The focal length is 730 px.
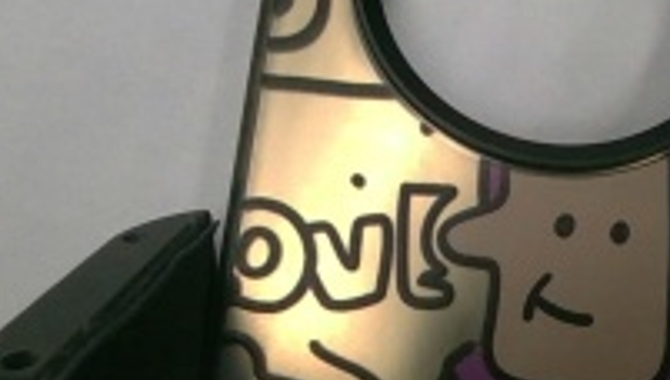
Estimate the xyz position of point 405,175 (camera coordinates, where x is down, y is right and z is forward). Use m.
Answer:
(-0.002, 0.008, 0.084)

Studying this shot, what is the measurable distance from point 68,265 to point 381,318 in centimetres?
4.8

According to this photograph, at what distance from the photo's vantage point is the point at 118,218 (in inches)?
4.26

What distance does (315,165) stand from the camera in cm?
8.6

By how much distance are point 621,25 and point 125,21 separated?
73 mm

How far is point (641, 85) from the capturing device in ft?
0.323

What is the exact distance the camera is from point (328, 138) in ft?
0.284

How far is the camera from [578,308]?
8.6 centimetres

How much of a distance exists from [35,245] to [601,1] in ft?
0.289

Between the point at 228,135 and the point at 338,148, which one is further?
the point at 228,135

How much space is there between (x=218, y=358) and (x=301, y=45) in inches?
1.52

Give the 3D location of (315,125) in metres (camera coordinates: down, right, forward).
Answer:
(-0.008, -0.002, 0.087)

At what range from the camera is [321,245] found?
0.085m

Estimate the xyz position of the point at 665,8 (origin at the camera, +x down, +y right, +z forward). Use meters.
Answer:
(-0.027, 0.048, 0.099)

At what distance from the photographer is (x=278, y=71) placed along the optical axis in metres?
0.090

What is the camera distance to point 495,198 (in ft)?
0.291

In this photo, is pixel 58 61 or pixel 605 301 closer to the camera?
pixel 605 301

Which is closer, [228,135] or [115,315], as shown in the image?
[115,315]

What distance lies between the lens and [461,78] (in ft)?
0.339

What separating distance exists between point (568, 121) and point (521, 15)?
0.056ft

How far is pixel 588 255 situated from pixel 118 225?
0.214 feet
